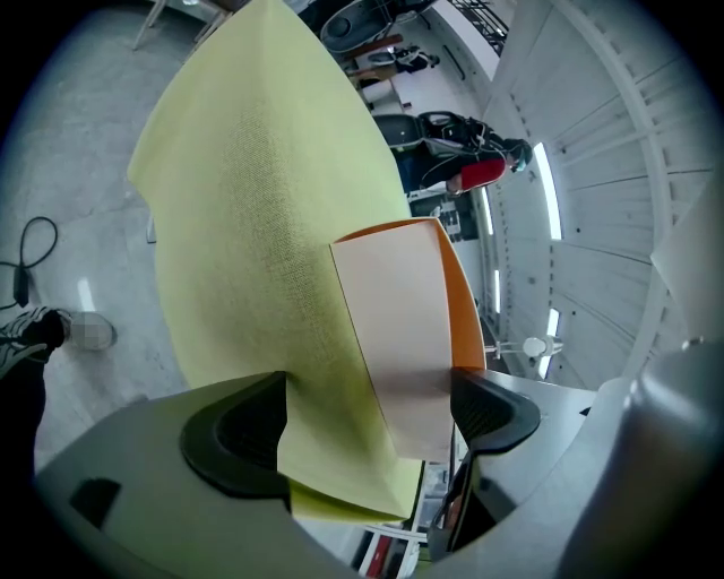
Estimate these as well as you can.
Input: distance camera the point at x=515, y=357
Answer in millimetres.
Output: 3501 millimetres from the camera.
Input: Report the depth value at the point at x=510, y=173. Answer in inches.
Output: The depth is 102 inches.
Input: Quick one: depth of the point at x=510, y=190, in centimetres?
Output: Its depth is about 283 centimetres.
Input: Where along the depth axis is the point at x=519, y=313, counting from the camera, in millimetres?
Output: 3475 millimetres.
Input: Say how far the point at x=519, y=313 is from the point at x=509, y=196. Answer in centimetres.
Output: 287 centimetres or so.
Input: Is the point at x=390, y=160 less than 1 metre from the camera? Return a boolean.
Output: True
